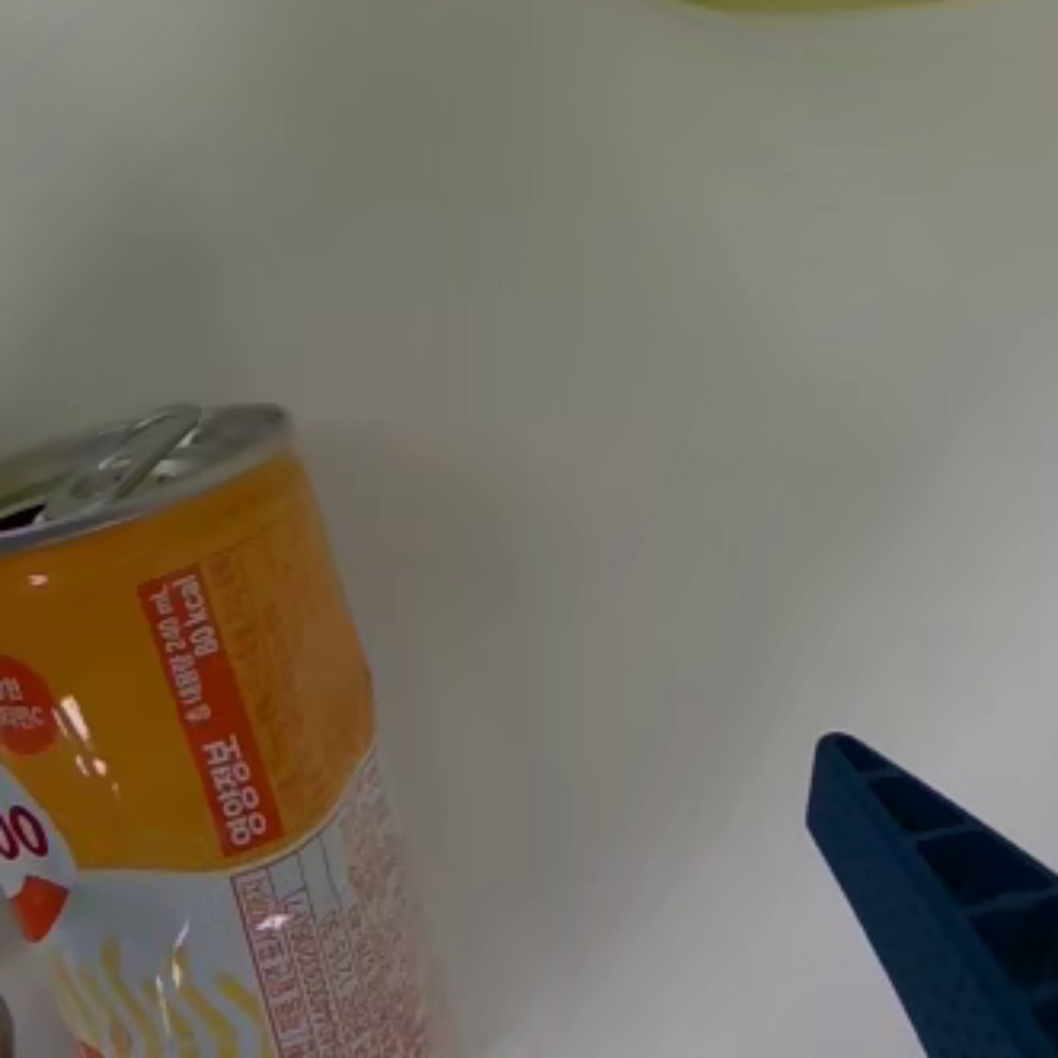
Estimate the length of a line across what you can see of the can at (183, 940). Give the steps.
Real size: about 4.7 cm
Edge pixels: (54, 981), (408, 871)
Size in pixels = sqrt((408 - 54)^2 + (981 - 871)^2) = 371 px
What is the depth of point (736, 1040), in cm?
23.0
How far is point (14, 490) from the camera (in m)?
0.163
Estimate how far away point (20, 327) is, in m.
0.182
